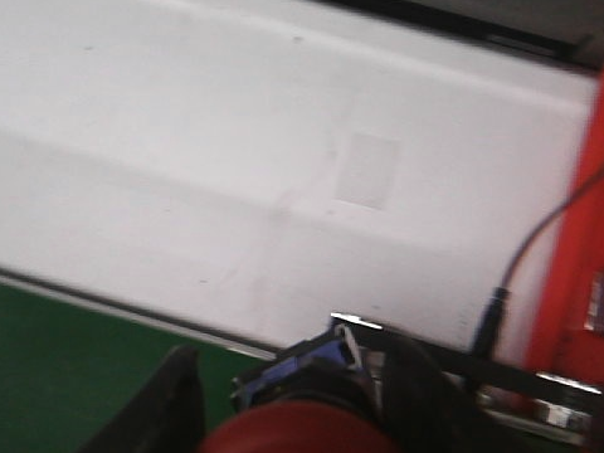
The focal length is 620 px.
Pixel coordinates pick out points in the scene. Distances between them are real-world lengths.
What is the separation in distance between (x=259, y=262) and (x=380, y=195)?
7.7 cm

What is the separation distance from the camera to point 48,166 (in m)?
0.348

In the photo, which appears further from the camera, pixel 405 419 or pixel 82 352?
pixel 82 352

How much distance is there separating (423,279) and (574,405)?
0.100 metres

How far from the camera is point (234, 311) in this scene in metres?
0.336

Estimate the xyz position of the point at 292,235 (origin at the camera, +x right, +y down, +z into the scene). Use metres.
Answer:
(-0.005, 0.005, 0.343)

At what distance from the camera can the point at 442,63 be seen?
1.171 feet

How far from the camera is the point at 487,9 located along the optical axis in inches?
13.09

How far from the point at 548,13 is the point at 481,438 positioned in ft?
0.868

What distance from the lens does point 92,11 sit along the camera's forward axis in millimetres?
364

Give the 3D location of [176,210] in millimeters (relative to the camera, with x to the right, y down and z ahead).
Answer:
(-70, -9, 345)

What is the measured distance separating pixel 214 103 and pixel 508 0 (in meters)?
0.163

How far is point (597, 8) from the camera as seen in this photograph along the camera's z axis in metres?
0.278

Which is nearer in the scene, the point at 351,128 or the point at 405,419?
the point at 405,419

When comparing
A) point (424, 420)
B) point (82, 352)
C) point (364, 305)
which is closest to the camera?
point (424, 420)

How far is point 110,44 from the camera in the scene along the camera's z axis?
1.183ft

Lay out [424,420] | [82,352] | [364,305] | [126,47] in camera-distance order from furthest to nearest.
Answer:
[126,47]
[364,305]
[82,352]
[424,420]

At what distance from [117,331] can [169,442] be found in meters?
0.191

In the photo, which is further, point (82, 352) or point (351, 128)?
point (351, 128)

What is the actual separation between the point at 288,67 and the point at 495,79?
0.385ft

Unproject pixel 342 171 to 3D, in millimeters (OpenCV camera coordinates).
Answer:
(23, -31, 348)

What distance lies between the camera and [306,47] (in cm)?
36.0

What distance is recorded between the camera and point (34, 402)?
26.2 centimetres
